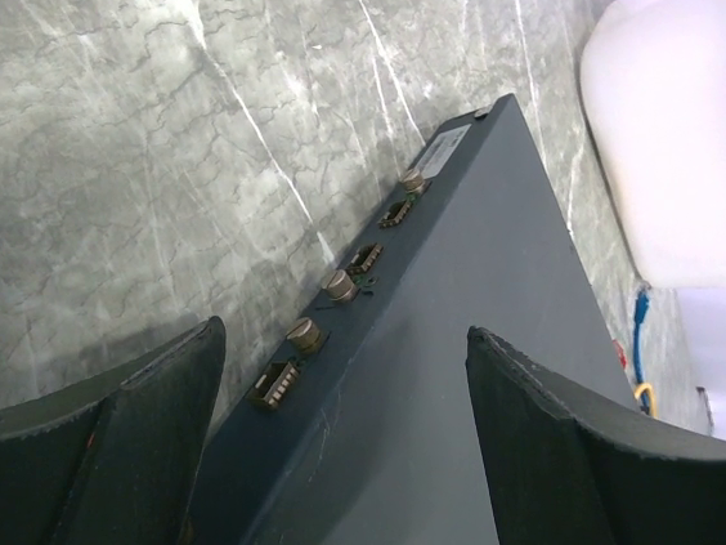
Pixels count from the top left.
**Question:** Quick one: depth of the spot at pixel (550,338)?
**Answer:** 253 mm, roughly.

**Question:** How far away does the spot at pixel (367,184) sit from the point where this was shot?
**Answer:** About 231 mm.

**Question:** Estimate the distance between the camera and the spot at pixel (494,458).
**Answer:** 118 mm or so.

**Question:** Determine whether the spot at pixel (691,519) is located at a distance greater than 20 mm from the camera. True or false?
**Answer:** true

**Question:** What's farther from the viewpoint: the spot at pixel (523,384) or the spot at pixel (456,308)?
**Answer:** The more distant is the spot at pixel (456,308).

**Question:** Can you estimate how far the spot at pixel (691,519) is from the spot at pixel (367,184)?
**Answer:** Looks like 194 mm.

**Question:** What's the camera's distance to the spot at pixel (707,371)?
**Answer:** That's 802 mm.

